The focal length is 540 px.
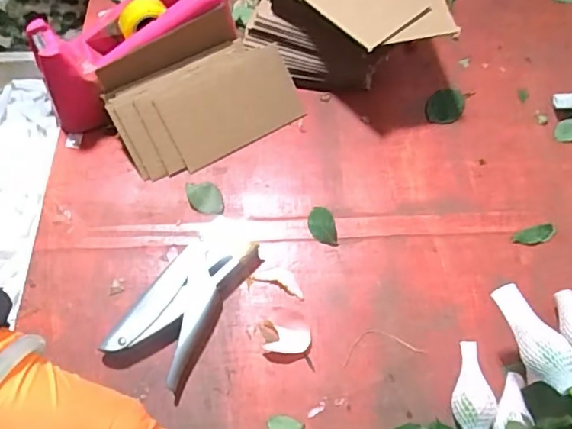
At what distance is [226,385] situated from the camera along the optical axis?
45.6cm

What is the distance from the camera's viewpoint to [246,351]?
0.466 meters

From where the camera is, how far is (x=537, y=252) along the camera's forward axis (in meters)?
0.500

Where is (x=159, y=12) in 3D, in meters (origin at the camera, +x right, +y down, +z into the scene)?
(-0.121, -0.192, 0.518)

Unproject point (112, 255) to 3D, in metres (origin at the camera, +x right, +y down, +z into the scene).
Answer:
(-0.162, 0.038, 0.506)

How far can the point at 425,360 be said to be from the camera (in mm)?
462

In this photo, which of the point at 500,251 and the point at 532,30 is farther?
the point at 532,30

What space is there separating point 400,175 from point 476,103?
12.5 centimetres

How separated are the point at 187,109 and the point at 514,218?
1.087 feet

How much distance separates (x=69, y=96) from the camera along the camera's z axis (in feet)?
1.713

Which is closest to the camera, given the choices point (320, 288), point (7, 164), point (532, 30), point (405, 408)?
point (405, 408)

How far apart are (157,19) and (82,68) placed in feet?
0.275

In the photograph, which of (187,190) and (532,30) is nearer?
(187,190)

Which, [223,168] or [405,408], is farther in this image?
[223,168]

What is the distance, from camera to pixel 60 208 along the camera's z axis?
525 mm

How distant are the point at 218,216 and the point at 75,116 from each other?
0.584ft

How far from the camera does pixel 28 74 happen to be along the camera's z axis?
114.4cm

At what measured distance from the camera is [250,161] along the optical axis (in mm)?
550

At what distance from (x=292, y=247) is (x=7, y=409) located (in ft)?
0.942

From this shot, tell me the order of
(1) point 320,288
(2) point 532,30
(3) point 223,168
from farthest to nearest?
(2) point 532,30
(3) point 223,168
(1) point 320,288

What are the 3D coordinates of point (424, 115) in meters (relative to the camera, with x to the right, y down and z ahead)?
(0.145, -0.103, 0.569)

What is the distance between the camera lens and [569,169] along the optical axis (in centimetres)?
53.9

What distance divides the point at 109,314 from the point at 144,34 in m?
0.266
